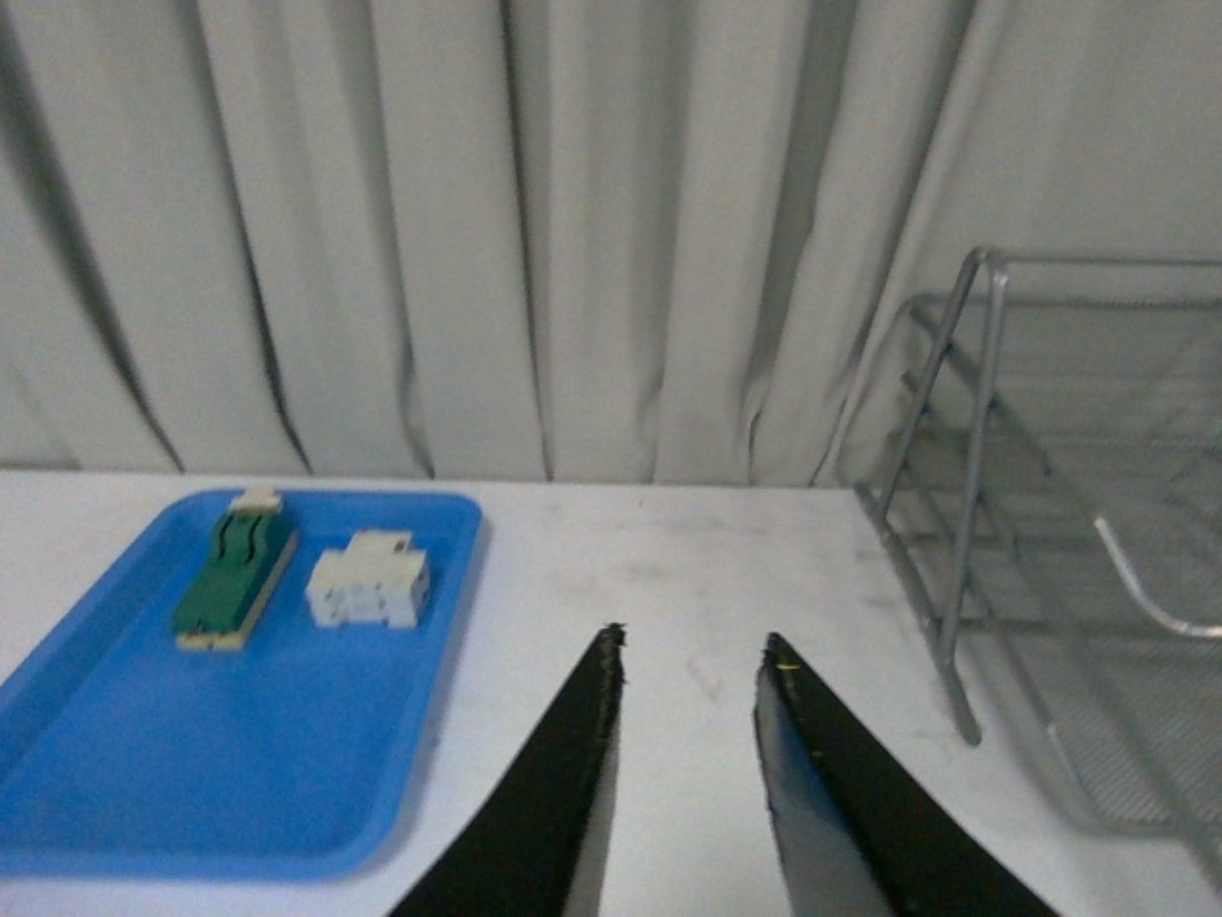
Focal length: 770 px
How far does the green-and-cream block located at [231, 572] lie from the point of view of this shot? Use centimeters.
~54.5 cm
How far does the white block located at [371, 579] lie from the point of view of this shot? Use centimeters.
~52.7 cm
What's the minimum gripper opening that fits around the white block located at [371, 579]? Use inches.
~3.2 in
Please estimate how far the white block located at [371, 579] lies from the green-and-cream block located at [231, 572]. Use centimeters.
~10.8 cm
